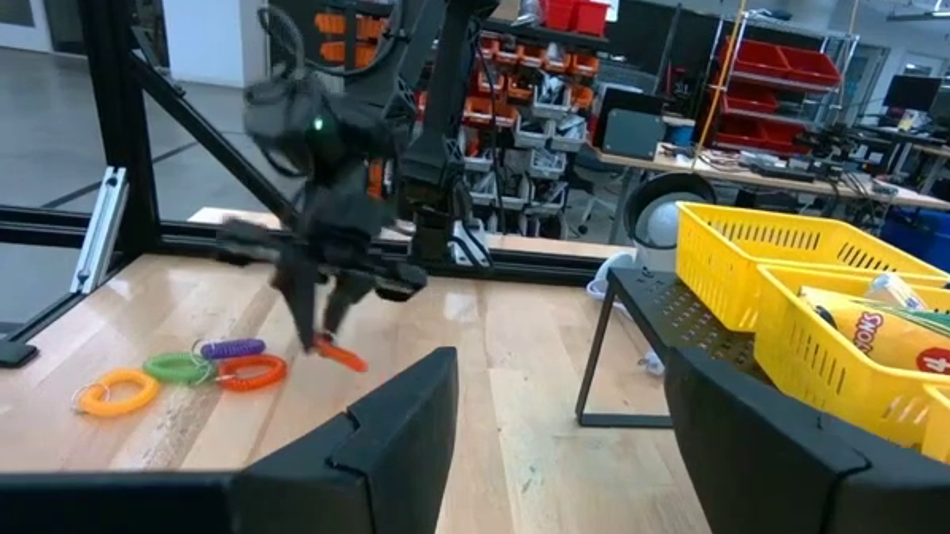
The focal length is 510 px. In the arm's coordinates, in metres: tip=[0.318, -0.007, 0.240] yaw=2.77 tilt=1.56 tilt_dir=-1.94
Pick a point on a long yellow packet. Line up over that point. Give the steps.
Long yellow packet: pixel (933, 342)
Where the gripper would land: below the picture
Offset right in the picture ≈ 0.180 m
Offset up in the picture ≈ 0.102 m
Picture right, in the arm's axes = (cos(yaw), sin(yaw)) = (cos(2.77), sin(2.77)) = (-0.932, 0.363)
Picture up, in the arm's axes = (-sin(yaw), cos(yaw)) = (-0.363, -0.932)
Move = offset right × picture right + offset up × picture up = 0.180 × (-0.932, 0.363) + 0.102 × (-0.363, -0.932) = (-0.205, -0.030) m
Goal = tip + move = (0.318, -0.007) + (-0.205, -0.030) = (0.113, -0.037) m
Distance to move = √((-0.205)² + (-0.030)²) = 0.207 m
Lined up already (within 0.02 m)? 0.207 ≥ 0.02, so no
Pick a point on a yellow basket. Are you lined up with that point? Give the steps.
Yellow basket: pixel (785, 236)
Where the gripper would land: below the picture
Offset right in the picture ≈ 0.218 m
Offset up in the picture ≈ 0.304 m
Picture right, in the arm's axes = (cos(yaw), sin(yaw)) = (cos(2.77), sin(2.77)) = (-0.932, 0.363)
Picture up, in the arm's axes = (-sin(yaw), cos(yaw)) = (-0.363, -0.932)
Move = offset right × picture right + offset up × picture up = 0.218 × (-0.932, 0.363) + 0.304 × (-0.363, -0.932) = (-0.314, -0.204) m
Goal = tip + move = (0.318, -0.007) + (-0.314, -0.204) = (0.004, -0.211) m
Distance to move = √((-0.314)² + (-0.204)²) = 0.374 m
Lined up (within 0.02 m)? 0.374 ≥ 0.02, so no
